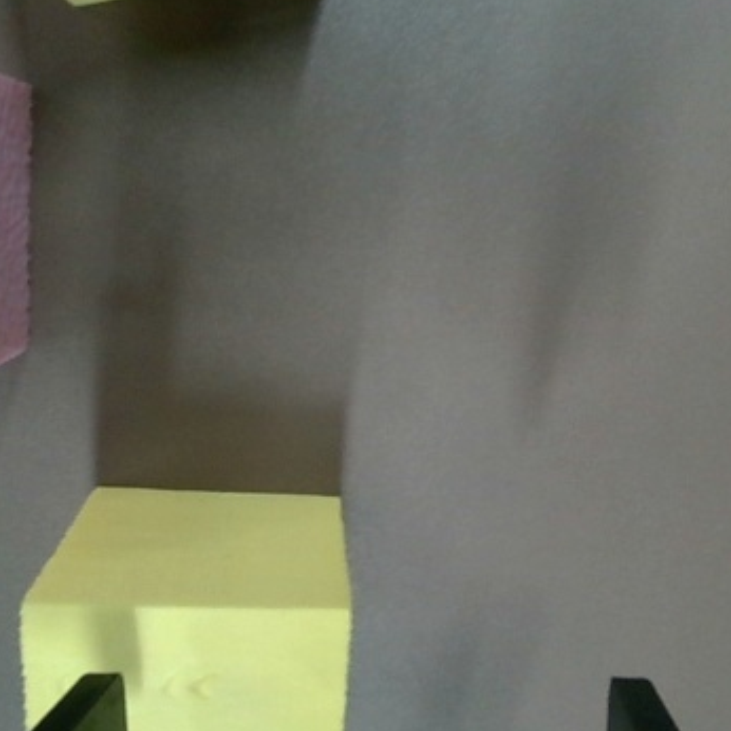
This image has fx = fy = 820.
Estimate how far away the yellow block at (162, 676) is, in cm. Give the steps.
Physical size ≈ 6.0 cm
Endpoints: (26, 676), (345, 676)
Apparent size = 345 - 26 = 319 px
Depth = focal length × physical size / apparent size = 820 × 6.0 / 319 = 15.4 cm
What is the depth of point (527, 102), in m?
0.20
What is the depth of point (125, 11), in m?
0.18
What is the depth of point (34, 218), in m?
0.19
